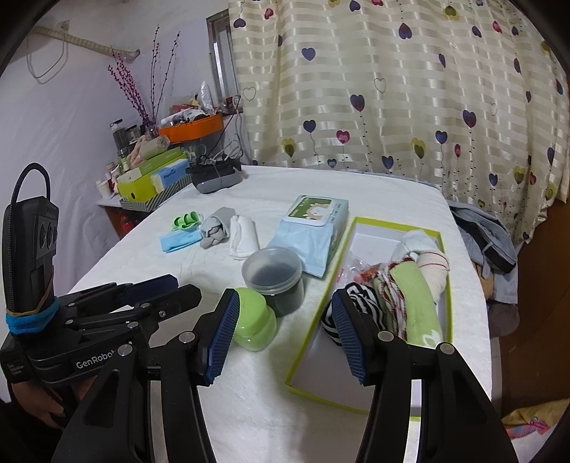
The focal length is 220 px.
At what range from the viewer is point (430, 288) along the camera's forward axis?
0.655 feet

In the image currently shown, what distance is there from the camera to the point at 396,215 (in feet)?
1.309

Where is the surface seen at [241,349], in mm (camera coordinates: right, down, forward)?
(-49, 128, 228)

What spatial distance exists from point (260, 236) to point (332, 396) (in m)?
0.291

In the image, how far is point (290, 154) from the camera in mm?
765

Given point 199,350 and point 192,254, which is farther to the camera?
point 192,254

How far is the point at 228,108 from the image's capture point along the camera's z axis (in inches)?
32.93

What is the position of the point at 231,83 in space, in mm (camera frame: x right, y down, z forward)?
(-244, -734, 824)

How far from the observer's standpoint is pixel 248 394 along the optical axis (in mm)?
183

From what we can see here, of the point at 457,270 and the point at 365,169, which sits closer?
the point at 457,270

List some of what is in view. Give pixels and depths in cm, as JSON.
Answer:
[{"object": "green towel", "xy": [413, 303], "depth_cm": 17.7}, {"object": "green-rimmed white box", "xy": [367, 399], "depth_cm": 16.0}, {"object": "striped black-and-white sock", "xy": [363, 303], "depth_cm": 21.4}, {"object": "curtain", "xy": [392, 89], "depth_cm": 51.3}, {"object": "white sock", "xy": [424, 249], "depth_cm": 24.2}]

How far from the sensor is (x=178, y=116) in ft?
2.517

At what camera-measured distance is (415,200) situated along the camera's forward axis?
1.434 ft

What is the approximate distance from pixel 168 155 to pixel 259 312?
29.12 inches

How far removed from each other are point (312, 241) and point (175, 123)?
866mm

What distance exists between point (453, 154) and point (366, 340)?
2.682ft

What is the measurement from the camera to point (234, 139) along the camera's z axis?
911 millimetres

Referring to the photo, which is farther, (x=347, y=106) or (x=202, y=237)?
(x=347, y=106)
